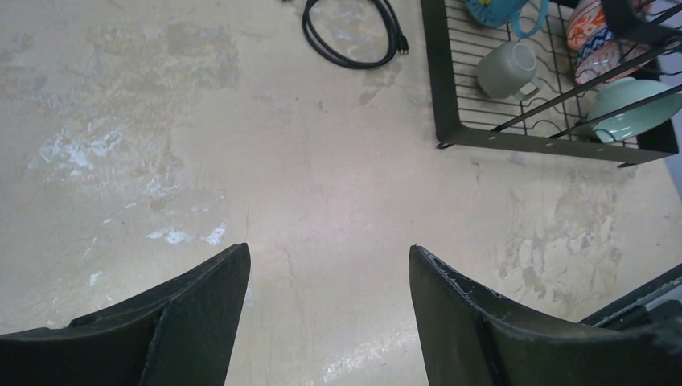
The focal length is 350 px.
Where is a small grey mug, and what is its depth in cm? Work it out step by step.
Pixel: (507, 67)
Edges: (501, 45), (513, 96)
Size in the image = √((513 − 501)² + (96 − 45)²) = 52 px
Physical size ≈ 7.0 cm
Distance = focal length × physical size / size in the image = 350 × 7.0 / 52 = 47.1 cm
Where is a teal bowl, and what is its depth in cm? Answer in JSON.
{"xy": [628, 90], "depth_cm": 48.7}
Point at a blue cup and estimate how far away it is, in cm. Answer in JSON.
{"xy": [495, 18], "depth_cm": 49.4}
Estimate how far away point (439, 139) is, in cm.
44.0
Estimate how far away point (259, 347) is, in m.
0.34
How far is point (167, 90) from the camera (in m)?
0.36
